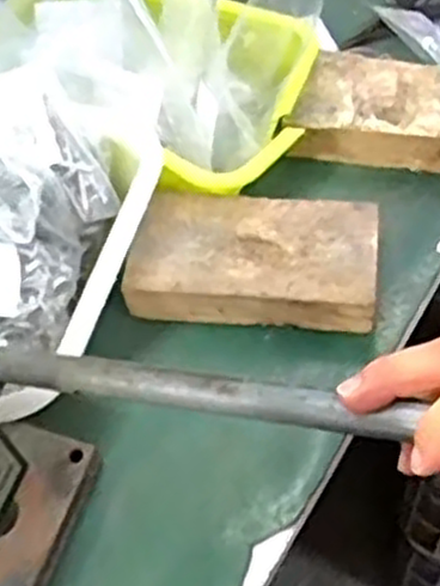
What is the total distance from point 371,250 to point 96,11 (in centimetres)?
26.5

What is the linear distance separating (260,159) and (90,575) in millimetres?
322

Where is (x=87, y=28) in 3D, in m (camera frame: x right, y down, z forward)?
(-0.097, -0.195, 0.642)

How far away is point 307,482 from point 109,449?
13.5 cm

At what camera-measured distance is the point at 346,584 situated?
127.2cm

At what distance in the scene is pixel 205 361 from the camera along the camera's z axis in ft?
2.136

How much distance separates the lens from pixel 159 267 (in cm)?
63.5

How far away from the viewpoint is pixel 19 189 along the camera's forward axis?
0.589 m

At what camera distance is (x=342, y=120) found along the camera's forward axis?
68.8cm

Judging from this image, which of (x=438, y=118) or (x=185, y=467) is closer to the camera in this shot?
(x=185, y=467)

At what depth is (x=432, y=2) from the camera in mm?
788

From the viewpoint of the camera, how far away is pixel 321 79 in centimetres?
70.5

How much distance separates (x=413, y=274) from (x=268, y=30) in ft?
0.746

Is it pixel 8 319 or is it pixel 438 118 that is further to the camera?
pixel 438 118

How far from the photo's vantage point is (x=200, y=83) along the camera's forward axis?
0.657 m

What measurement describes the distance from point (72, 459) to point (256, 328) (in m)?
0.158

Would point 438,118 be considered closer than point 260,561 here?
No

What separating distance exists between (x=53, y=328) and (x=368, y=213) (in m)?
0.237

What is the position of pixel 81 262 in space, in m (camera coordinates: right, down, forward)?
(-0.099, -0.022, 0.638)

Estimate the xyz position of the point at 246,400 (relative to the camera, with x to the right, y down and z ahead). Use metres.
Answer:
(0.013, 0.048, 0.398)

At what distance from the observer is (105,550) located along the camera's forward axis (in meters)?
0.582
